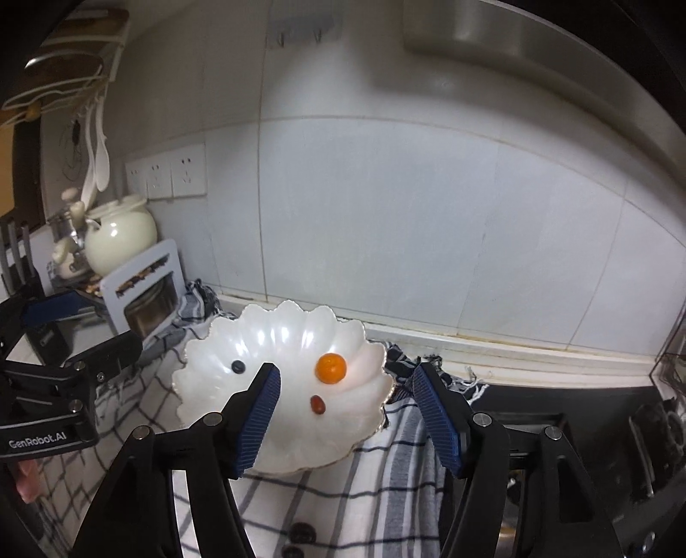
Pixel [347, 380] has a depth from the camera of 36.5 centimetres.
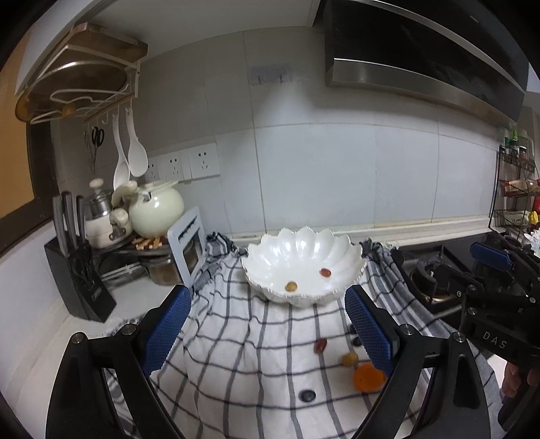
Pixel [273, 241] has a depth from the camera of 56.1 centimetres.
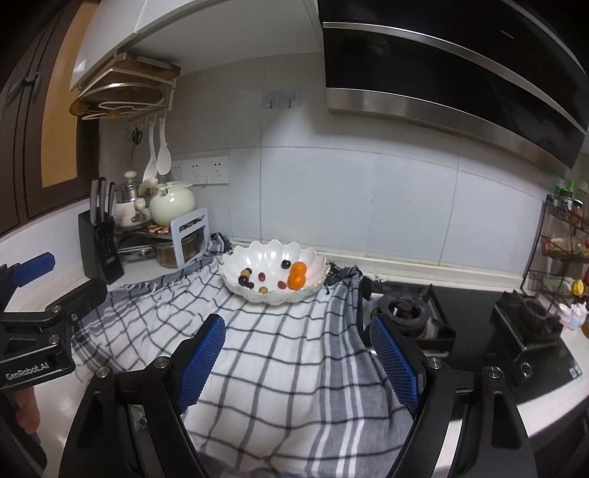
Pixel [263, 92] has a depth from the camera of 54.0 centimetres.
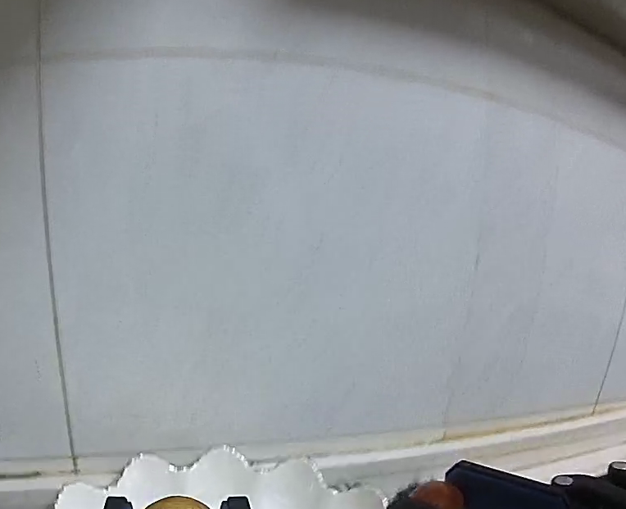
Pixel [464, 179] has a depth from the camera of 40.0 centimetres.
